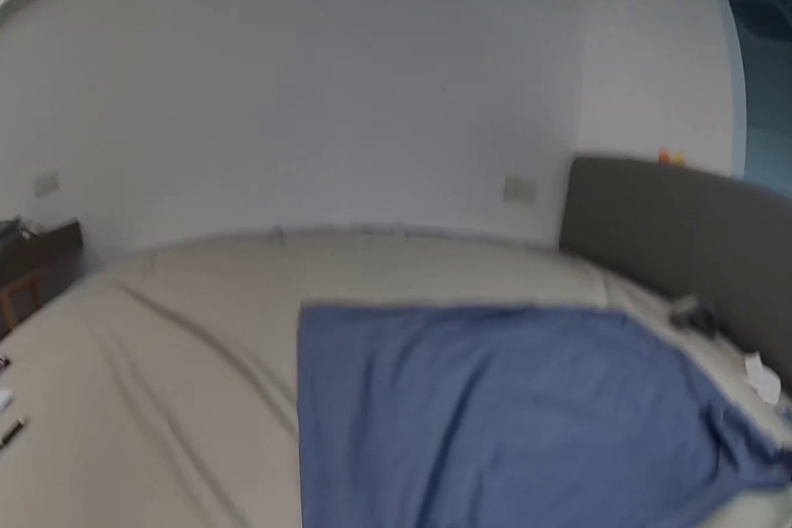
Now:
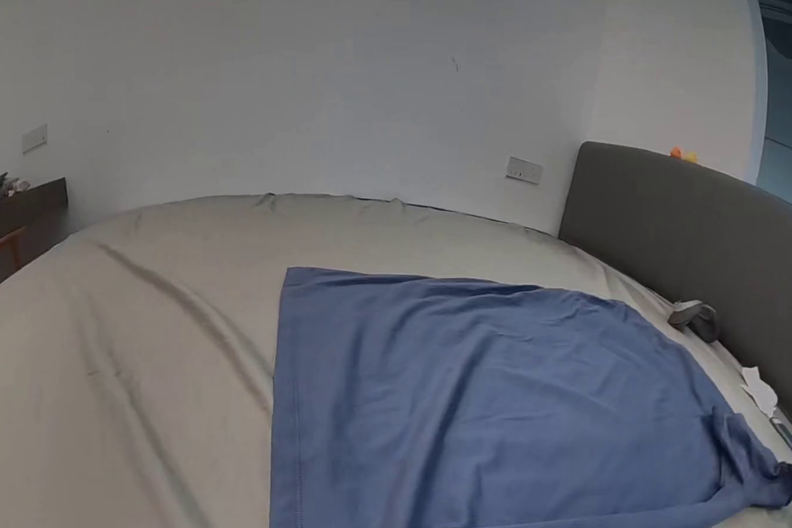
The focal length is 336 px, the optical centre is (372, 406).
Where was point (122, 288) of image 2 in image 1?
[147, 327]
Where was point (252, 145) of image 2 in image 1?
[256, 183]
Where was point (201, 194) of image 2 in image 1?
[211, 232]
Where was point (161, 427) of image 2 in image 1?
[201, 452]
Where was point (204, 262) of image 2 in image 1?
[223, 301]
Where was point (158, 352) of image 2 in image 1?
[190, 386]
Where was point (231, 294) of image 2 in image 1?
[252, 331]
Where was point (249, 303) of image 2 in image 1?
[270, 338]
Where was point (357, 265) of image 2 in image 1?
[366, 296]
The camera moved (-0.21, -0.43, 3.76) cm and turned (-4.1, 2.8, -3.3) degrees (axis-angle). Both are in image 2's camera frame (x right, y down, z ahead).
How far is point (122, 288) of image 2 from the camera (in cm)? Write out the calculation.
Match in image 1: (147, 327)
Lens distortion: too large to triangulate
Estimated depth ≈ 41.4 cm
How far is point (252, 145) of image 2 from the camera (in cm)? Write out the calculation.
Match in image 1: (256, 183)
Lens distortion: too large to triangulate
Estimated depth ≈ 95.9 cm
